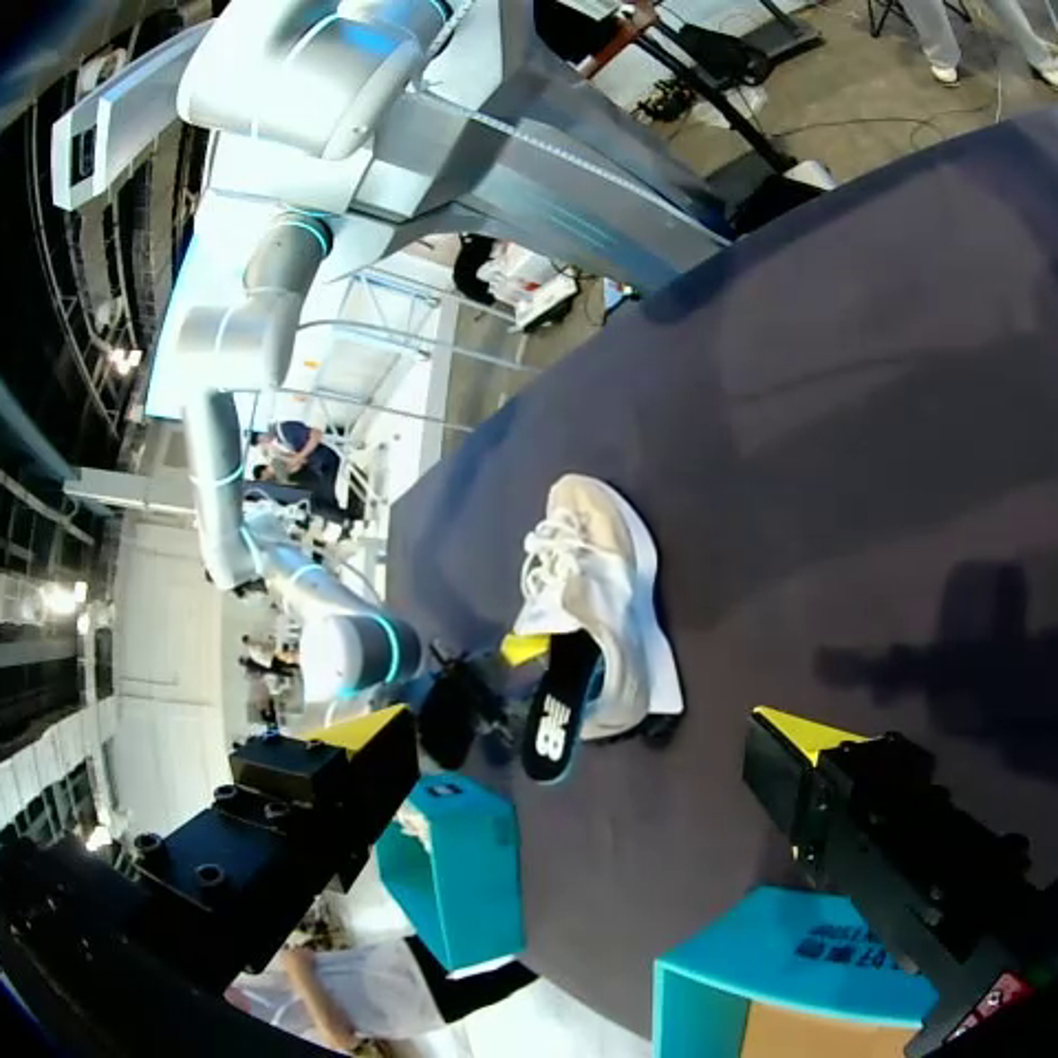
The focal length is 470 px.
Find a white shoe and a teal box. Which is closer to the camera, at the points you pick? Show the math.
White shoe: at (589, 567), depth ≈ 42.7 cm
Teal box: at (457, 891), depth ≈ 51.4 cm
Comparison: 42.7 < 51.4
Closer: white shoe
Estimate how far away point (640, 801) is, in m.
0.437
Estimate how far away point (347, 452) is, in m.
3.837
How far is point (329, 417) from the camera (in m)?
4.262
